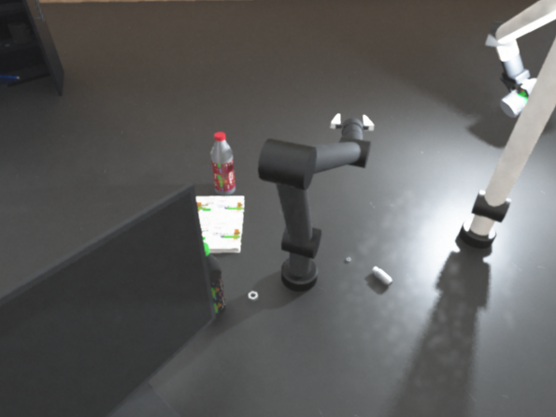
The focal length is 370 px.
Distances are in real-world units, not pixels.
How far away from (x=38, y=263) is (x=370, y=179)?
0.972 m

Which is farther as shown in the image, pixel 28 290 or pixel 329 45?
pixel 329 45

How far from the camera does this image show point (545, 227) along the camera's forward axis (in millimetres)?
1027

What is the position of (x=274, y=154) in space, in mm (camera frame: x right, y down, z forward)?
(-5, -77, 527)

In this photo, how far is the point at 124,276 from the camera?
46.5cm

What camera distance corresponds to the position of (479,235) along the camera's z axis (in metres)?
0.950

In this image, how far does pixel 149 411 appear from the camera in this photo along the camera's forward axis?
637 mm

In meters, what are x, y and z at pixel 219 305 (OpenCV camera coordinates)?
(-0.124, 0.204, 0.776)

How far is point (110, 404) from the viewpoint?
54.9cm

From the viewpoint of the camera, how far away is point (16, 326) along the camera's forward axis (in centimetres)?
37.5

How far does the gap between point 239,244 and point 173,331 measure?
0.366m

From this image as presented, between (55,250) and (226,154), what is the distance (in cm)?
51.0

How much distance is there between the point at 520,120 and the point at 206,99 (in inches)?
50.56

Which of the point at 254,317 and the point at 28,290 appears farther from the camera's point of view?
the point at 254,317

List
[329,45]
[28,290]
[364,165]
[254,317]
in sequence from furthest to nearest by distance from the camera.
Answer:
[329,45]
[364,165]
[254,317]
[28,290]

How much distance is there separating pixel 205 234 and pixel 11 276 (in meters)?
0.463

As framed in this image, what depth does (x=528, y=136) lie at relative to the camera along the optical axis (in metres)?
0.758

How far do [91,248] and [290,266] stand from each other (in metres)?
0.497

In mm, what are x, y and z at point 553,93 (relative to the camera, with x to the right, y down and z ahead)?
(522, -217, 694)

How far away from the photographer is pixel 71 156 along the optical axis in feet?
4.243

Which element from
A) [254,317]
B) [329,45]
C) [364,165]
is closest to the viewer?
[254,317]

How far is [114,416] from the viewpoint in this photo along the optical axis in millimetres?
630
